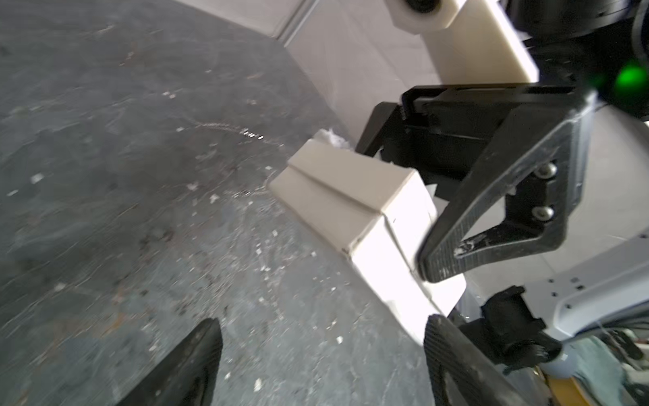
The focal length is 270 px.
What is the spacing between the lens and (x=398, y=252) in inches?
4.09

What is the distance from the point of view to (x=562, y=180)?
0.11m

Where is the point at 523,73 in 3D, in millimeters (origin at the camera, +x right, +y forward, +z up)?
(93, 123, 57)

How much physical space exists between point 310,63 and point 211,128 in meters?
0.55

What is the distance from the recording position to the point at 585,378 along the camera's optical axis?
0.68 metres

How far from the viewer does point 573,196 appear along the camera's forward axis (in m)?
0.12

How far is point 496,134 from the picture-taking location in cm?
11.2

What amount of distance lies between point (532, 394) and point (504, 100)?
76.0cm

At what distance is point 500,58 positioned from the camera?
0.408 ft

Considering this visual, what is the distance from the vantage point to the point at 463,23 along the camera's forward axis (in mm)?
124

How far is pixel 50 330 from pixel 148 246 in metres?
0.07

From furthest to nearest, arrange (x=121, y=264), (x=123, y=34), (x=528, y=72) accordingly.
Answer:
1. (x=123, y=34)
2. (x=121, y=264)
3. (x=528, y=72)

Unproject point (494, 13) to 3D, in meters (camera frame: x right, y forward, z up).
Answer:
(0.075, 0.113, 0.078)

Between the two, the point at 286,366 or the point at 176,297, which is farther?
the point at 286,366

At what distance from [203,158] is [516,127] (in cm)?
29.9

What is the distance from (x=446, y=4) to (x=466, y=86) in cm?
5.1

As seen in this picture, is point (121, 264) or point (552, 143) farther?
point (121, 264)

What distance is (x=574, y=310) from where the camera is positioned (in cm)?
36.5

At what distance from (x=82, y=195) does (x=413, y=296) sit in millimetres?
244

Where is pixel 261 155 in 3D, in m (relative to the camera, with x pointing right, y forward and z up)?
(-0.093, 0.392, 0.067)

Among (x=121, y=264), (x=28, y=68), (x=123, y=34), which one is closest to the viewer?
(x=121, y=264)

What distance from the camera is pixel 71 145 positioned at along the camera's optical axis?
8.57 inches
